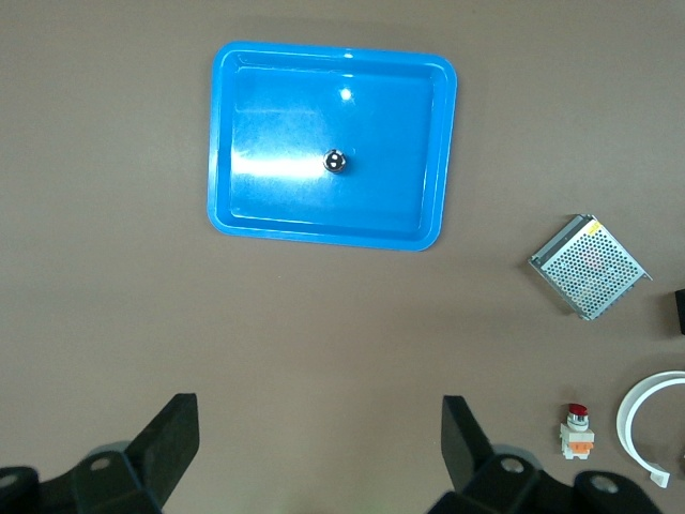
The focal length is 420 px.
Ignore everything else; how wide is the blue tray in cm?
33.4 centimeters
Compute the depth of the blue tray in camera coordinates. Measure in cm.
59.3 centimeters
